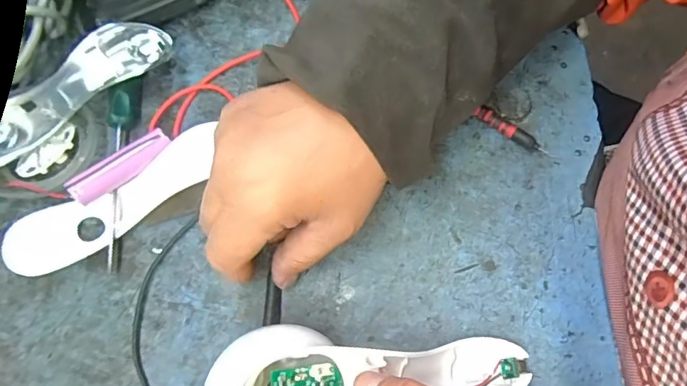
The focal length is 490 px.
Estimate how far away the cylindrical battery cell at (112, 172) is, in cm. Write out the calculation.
Edges: (71, 198), (169, 138)
Actual size ≈ 7.4 cm
Apparent size = √((169 − 71)² + (198 − 138)²) = 115 px
Distance = focal length × actual size ÷ apparent size = 490 × 7.4 ÷ 115 = 31.5 cm
